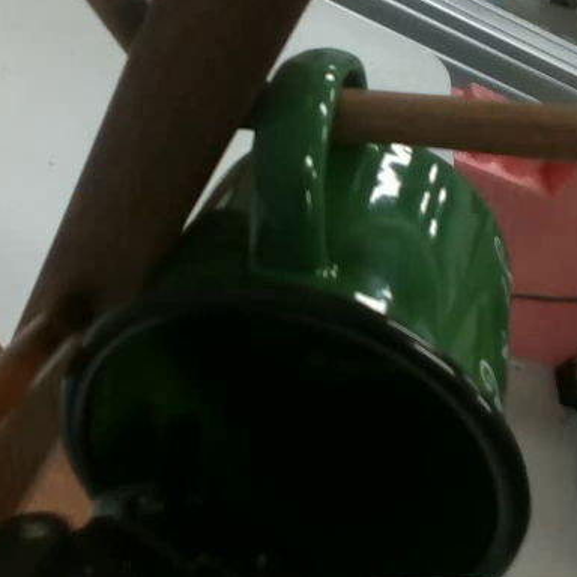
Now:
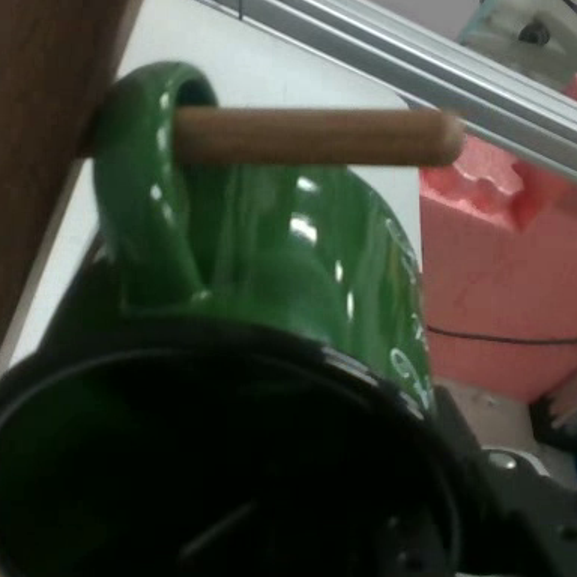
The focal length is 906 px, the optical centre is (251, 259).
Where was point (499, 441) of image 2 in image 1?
[525, 407]
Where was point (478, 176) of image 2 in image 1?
hidden
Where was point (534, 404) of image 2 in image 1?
[560, 369]
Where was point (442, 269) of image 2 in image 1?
hidden
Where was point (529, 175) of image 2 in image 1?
hidden
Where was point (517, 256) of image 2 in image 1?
[547, 219]
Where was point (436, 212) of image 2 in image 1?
[466, 175]
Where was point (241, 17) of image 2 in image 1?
out of view
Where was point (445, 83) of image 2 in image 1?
[479, 43]
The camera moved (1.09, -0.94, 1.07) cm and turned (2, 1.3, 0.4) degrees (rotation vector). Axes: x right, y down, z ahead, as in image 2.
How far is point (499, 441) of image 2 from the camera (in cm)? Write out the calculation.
Match in image 1: (525, 407)
Lens distortion: small
Corrected for the turn = (525, 407) rotated by (-2, -1.3, -0.4) degrees = (505, 437)
Parallax in x = 505 − 499 = 6 px, too small to triangulate
Depth by eye ≈ 136.0 cm
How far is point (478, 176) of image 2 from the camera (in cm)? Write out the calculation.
Match in image 1: hidden, so can't triangulate
Depth by eye ≈ 114.1 cm
